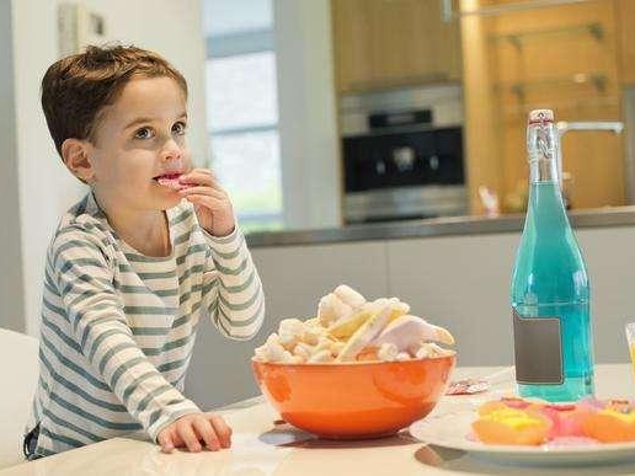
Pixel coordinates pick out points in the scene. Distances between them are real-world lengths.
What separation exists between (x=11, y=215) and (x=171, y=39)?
114 cm

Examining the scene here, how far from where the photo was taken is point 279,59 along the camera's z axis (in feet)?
21.0

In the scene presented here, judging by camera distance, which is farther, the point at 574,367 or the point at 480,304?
the point at 480,304

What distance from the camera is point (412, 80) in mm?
5731

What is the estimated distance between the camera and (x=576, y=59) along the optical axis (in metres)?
5.65

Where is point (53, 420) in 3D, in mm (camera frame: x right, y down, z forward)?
(-324, 224, 1244)

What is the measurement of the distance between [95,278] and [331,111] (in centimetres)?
494

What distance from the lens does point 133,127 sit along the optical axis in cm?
122

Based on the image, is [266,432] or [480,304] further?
[480,304]

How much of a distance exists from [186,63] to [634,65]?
2722mm

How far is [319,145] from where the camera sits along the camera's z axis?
6.11 meters

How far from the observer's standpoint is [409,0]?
5.75 meters

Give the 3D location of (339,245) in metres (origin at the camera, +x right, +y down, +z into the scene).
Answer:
(0.06, 0.02, 2.75)

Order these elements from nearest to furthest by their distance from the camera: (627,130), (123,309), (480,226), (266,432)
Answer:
(266,432), (123,309), (480,226), (627,130)

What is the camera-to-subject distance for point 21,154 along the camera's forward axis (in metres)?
2.97

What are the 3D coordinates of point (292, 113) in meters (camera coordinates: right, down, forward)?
(-0.16, -0.77, 6.30)

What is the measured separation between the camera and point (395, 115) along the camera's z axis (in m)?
5.73

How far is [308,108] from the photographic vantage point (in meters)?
6.18

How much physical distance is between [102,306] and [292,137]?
527 centimetres

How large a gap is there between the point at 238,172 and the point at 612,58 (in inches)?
168

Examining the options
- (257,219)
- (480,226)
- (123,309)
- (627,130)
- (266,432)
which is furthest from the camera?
(257,219)

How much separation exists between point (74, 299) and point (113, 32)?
8.14ft

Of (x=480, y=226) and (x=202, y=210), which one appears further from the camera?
(x=480, y=226)
